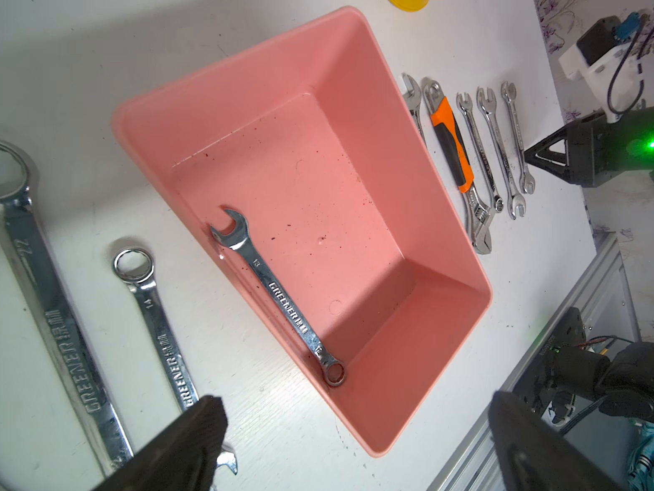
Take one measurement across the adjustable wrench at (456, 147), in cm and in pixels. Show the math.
True size: about 21.0 cm
Opposite edges: (435, 80), (490, 251)
Size in the image = sqrt((490 - 435)^2 + (251 - 80)^2) = 180 px
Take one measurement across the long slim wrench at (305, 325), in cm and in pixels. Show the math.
True size: about 15.5 cm
Opposite edges: (231, 230), (345, 377)
Size in the image = sqrt((345 - 231)^2 + (377 - 230)^2) = 186 px
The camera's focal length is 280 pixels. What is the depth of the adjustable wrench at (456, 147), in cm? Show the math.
Distance from the camera = focal length * true size / size in the image = 280 * 21.0 / 180 = 32.7 cm
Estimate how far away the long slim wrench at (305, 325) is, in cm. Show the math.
Distance from the camera = focal length * true size / size in the image = 280 * 15.5 / 186 = 23.3 cm
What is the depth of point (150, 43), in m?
0.193
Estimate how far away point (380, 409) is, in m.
0.214
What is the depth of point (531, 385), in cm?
40.5
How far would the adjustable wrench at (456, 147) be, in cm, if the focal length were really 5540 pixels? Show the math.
Distance from the camera = focal length * true size / size in the image = 5540 * 21.0 / 180 = 646.3 cm
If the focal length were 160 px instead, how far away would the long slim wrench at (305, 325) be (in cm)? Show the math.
Distance from the camera = focal length * true size / size in the image = 160 * 15.5 / 186 = 13.3 cm
